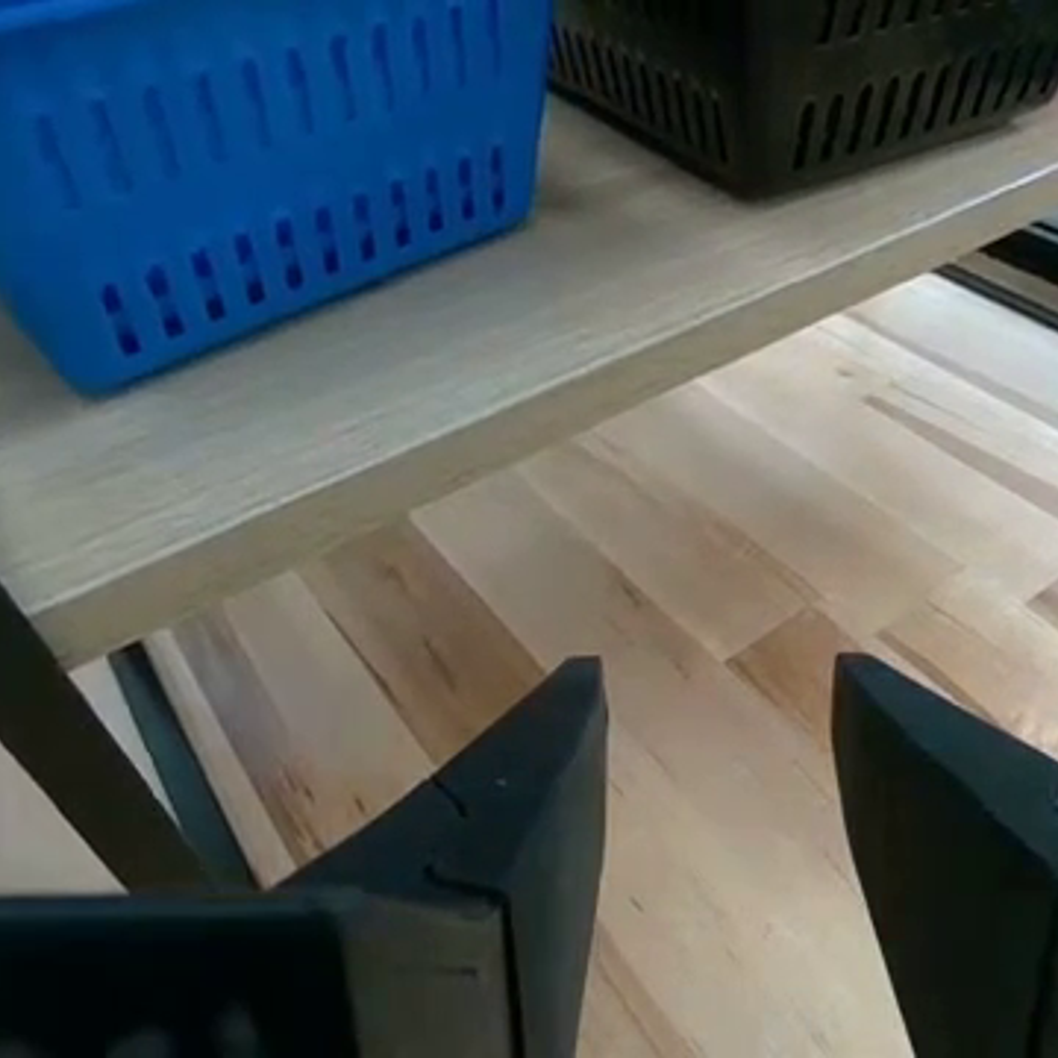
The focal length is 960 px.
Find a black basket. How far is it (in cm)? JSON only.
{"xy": [783, 92], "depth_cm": 17.6}
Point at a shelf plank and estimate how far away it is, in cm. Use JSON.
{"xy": [136, 501], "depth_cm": 13.7}
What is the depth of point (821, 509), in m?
0.36
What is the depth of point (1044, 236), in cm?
47.4
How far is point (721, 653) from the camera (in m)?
0.31
